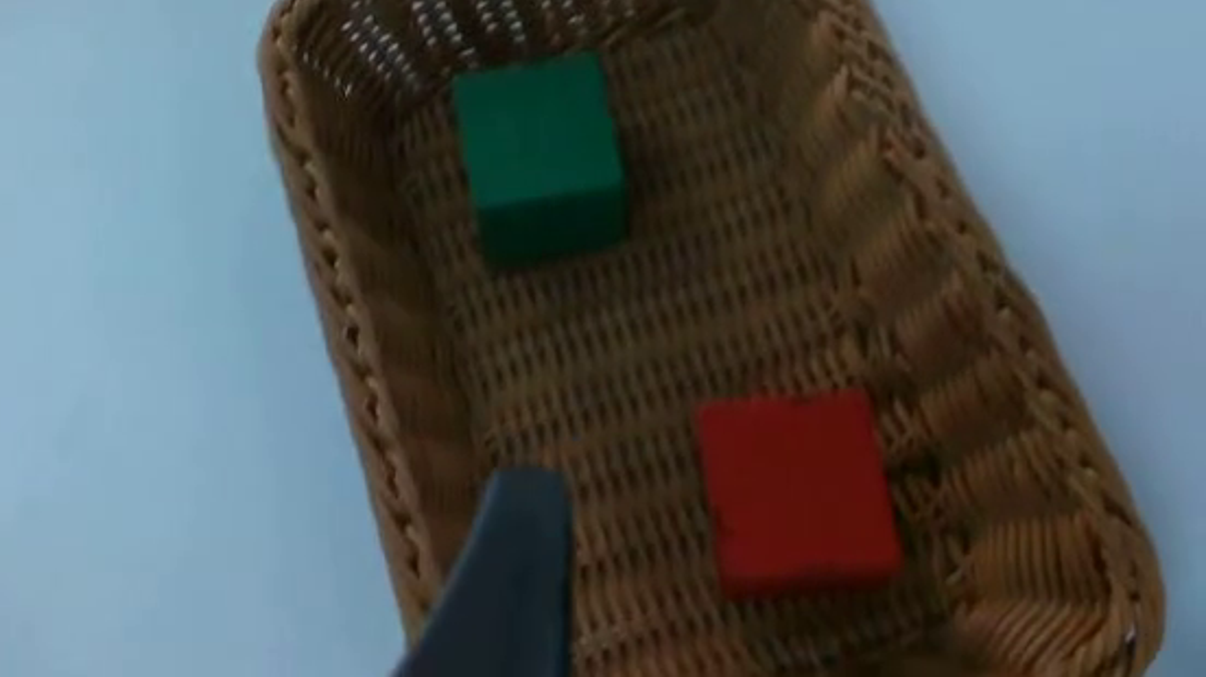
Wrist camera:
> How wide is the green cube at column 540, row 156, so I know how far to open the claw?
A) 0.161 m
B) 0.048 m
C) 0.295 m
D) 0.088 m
B) 0.048 m
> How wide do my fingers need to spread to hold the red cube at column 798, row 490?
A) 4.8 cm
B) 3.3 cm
A) 4.8 cm
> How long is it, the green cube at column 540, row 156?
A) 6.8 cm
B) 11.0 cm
A) 6.8 cm
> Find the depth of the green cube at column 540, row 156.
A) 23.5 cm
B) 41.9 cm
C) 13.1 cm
B) 41.9 cm
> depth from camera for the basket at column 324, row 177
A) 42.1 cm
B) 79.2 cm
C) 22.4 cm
A) 42.1 cm
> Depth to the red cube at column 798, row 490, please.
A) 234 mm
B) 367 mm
B) 367 mm
